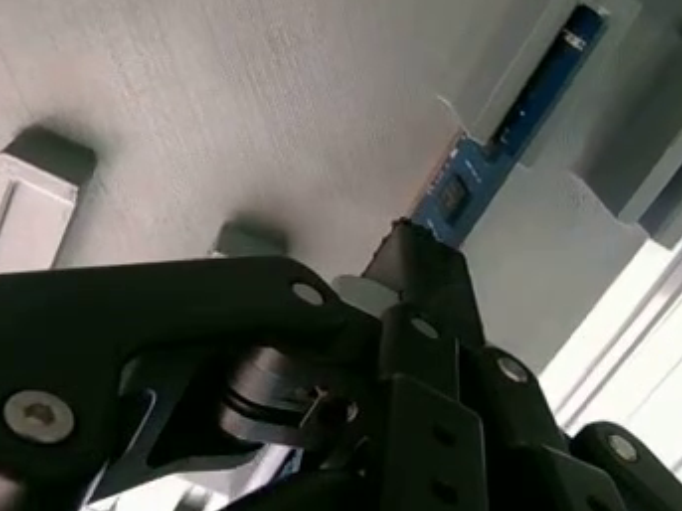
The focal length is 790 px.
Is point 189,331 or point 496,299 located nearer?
point 189,331

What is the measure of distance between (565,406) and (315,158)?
100mm

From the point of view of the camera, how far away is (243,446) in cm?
11.2

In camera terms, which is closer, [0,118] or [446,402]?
[446,402]

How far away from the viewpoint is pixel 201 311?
103 millimetres

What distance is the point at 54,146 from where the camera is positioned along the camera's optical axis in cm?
17.4

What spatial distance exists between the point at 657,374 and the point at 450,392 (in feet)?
0.40

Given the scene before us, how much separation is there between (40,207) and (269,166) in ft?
0.16

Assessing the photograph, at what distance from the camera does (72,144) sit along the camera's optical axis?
174 mm

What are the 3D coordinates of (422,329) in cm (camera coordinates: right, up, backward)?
(1.3, -1.2, -12.4)

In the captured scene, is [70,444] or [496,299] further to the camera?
[496,299]

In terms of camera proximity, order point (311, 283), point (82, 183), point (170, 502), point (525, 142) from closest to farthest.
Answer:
1. point (311, 283)
2. point (525, 142)
3. point (82, 183)
4. point (170, 502)

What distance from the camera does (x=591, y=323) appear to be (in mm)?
202

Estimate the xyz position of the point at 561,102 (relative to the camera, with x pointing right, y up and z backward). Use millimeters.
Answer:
(40, 27, -145)

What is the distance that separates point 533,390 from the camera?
127mm

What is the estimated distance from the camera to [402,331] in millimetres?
120

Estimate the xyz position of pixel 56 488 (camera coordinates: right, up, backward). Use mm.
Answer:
(-26, -21, -71)

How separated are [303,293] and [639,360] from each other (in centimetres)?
12.5

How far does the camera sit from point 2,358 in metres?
0.08

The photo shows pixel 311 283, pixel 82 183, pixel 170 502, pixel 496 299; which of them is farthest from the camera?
pixel 170 502

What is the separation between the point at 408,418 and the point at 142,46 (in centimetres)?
10.7

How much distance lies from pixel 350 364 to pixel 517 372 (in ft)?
0.11

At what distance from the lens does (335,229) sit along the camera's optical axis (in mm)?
184
